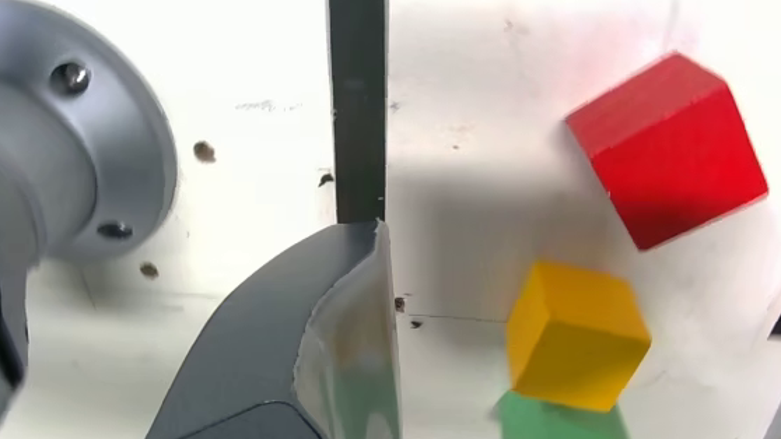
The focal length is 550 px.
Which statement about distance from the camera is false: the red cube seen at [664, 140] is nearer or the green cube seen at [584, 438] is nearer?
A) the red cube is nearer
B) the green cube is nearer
B)
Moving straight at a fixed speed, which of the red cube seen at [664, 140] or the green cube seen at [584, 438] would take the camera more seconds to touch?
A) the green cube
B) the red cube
A)
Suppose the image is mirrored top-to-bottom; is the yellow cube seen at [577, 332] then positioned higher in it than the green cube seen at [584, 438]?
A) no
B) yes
A)
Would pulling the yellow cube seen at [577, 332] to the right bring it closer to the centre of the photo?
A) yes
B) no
B)
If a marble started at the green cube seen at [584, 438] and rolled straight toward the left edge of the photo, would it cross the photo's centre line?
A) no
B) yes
B)
